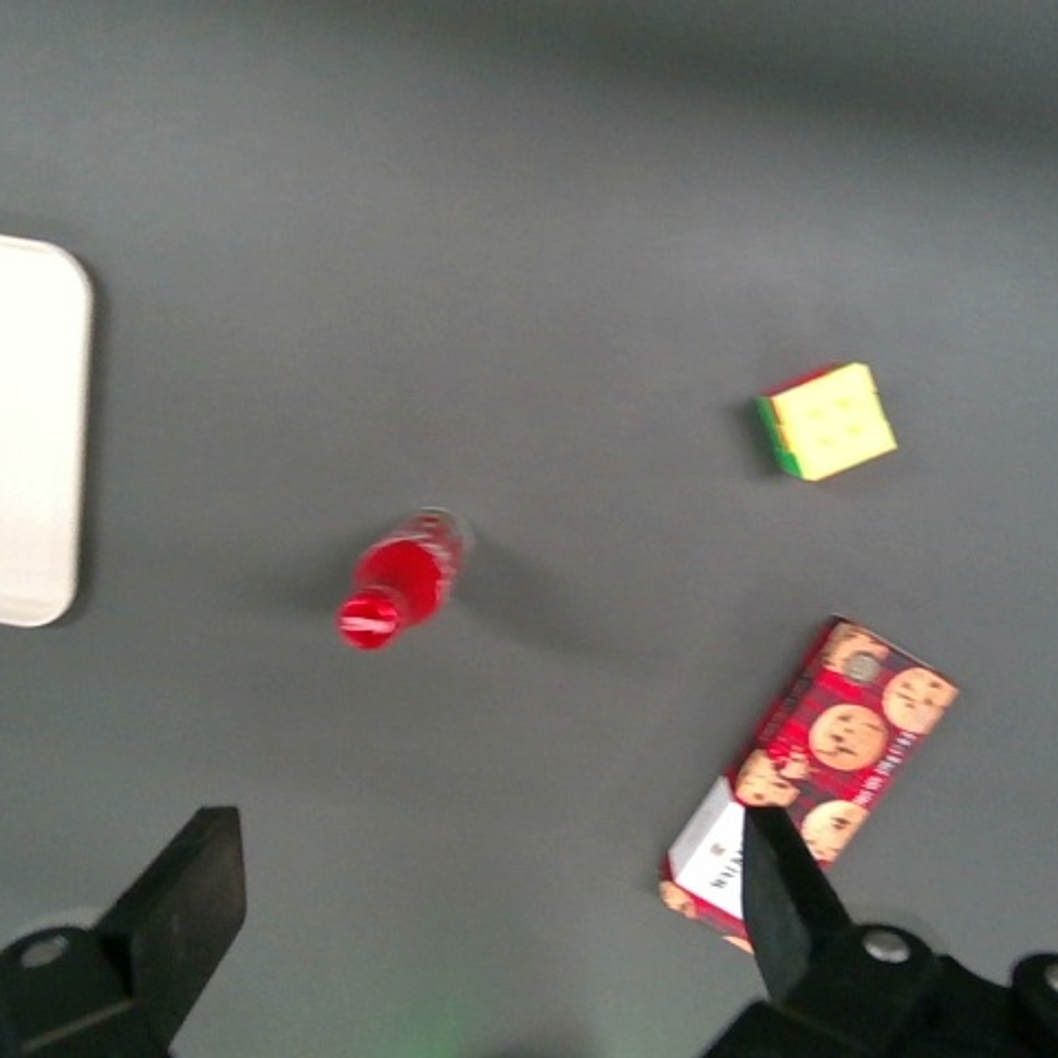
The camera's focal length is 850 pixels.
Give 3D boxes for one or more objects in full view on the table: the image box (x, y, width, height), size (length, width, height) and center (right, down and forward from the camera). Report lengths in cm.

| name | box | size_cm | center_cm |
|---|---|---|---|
| red bottle | [339, 509, 133, 141] | [4.7, 4.4, 18.7] | [-6.6, 1.9, 50.4] |

